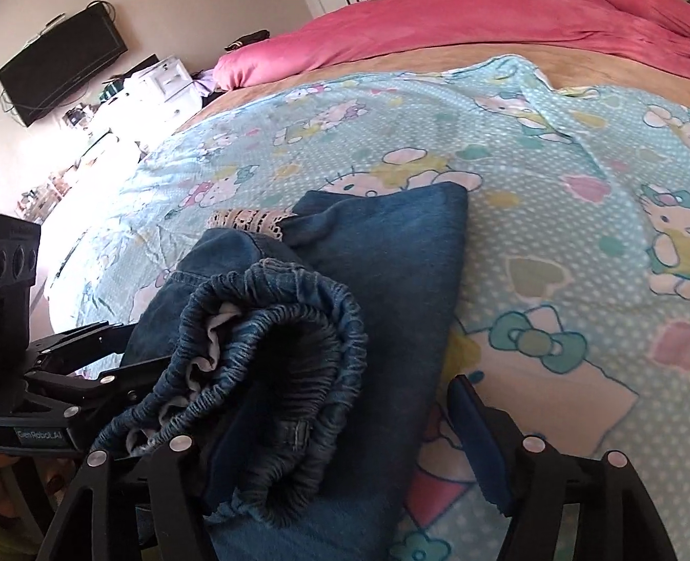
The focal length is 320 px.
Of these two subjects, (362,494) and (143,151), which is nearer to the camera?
(362,494)

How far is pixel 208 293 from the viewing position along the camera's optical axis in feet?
0.320

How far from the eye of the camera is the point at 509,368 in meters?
0.104

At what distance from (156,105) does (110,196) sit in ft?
3.438

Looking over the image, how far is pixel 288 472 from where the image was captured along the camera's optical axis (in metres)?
0.088

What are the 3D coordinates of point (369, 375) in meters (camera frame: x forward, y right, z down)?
(0.112, 0.009, 0.035)

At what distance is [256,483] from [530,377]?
103 mm

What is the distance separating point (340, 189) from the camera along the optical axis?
232mm

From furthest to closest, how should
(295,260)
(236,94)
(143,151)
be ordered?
(143,151) > (236,94) > (295,260)

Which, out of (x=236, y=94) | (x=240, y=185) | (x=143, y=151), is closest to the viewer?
(x=240, y=185)

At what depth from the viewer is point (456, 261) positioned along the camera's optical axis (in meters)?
0.130

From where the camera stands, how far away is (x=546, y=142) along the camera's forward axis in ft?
0.635

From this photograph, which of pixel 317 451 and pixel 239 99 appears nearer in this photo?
pixel 317 451

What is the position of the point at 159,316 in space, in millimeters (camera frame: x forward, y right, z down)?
(167, -114, 20)

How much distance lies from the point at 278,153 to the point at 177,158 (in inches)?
13.36

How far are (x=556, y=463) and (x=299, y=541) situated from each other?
9.1cm

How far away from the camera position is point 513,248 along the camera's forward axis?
0.141m

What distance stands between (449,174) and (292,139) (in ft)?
0.739

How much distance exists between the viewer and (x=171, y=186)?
427mm

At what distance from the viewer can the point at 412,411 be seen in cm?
10.0

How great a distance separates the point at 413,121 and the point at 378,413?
0.872 feet

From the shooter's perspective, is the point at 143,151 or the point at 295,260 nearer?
the point at 295,260

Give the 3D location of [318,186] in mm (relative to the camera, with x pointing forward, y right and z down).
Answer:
(249, -22, -77)
